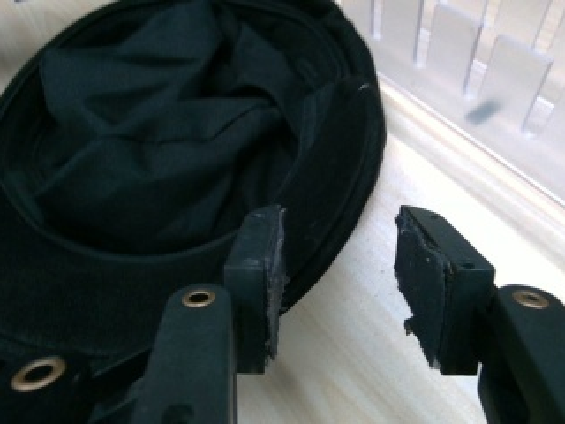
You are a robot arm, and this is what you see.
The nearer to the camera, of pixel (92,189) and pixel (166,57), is pixel (92,189).
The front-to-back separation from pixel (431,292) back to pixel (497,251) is 10.7 centimeters.
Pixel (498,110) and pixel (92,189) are 21.2 centimeters apart.
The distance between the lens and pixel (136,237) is 19.4 centimeters.
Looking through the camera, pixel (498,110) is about 19.8 centimeters away.
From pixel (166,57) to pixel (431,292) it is 21.7 centimeters.
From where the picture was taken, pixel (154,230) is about 19.6 centimeters away.
